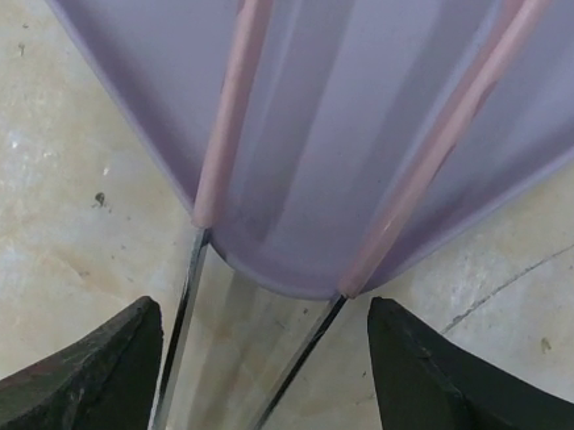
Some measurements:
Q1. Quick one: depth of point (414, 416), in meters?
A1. Around 0.102 meters

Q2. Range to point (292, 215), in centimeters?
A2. Around 16.2 centimeters

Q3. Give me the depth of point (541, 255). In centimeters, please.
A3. Around 16.0 centimeters

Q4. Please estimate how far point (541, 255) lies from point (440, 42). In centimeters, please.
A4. Around 6.6 centimeters

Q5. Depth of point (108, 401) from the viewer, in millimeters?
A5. Around 98 millimeters

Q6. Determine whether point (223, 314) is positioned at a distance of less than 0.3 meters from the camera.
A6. Yes

